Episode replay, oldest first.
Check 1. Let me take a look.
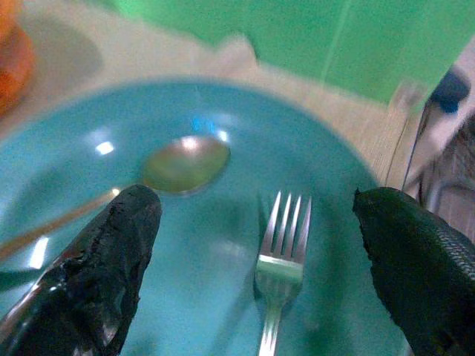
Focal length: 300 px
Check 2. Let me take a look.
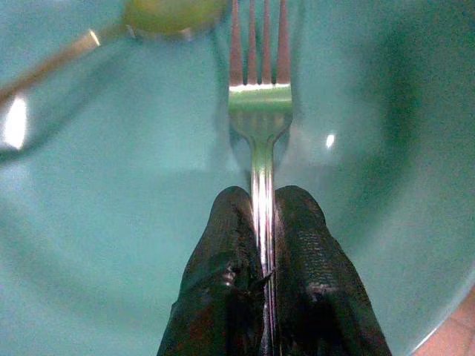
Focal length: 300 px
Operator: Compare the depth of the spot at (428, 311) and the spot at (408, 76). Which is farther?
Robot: The spot at (408, 76).
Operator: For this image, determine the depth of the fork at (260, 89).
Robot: 10.6 cm.
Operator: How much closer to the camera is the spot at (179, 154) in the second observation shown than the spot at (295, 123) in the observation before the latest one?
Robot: 6.4 cm.
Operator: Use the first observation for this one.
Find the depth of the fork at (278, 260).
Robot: 14.0 cm.
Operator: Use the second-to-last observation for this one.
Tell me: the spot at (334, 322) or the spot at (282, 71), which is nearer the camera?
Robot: The spot at (334, 322).
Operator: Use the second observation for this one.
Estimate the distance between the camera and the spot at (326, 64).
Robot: 11.4 cm.
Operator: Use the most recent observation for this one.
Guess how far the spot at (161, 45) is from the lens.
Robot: 12.8 cm.
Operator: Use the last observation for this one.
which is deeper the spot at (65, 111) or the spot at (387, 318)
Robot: The spot at (65, 111).
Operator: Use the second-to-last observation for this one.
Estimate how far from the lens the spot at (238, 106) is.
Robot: 19.3 cm.
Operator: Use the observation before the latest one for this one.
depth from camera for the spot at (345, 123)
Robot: 23.1 cm.
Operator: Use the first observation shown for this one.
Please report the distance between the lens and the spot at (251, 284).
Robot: 14.0 cm.
